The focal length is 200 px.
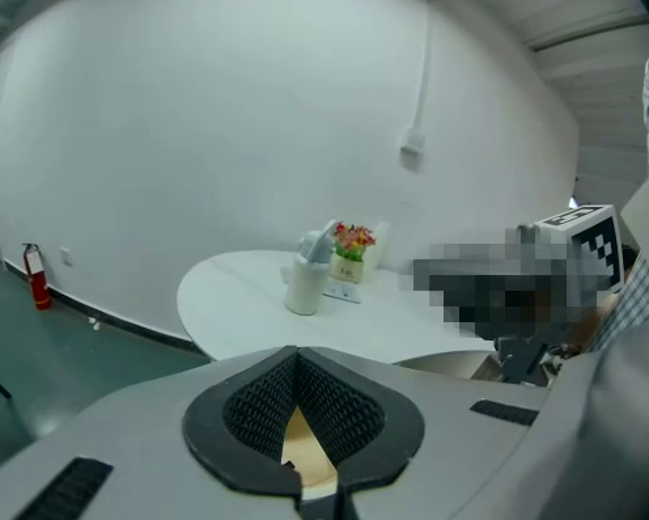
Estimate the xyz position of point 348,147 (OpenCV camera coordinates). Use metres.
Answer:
(0.106, -0.443, 0.723)

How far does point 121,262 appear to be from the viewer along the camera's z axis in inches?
27.17

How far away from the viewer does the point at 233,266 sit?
542mm

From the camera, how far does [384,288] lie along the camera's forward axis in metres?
0.725

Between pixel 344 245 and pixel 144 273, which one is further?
pixel 144 273

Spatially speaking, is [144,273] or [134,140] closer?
[134,140]

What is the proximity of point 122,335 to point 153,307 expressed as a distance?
0.366 metres

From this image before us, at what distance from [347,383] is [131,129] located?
109.8cm

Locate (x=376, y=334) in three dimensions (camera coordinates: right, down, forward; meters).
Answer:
(0.124, 0.175, 0.454)

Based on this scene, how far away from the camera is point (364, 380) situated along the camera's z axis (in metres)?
0.074

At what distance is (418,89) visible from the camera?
0.674 metres

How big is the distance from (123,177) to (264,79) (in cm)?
74.4

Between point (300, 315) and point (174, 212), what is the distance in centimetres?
70.0

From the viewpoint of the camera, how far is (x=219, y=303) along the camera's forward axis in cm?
37.9

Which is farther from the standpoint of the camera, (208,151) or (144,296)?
(144,296)

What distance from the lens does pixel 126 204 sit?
1.998ft

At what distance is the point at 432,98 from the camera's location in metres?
0.697
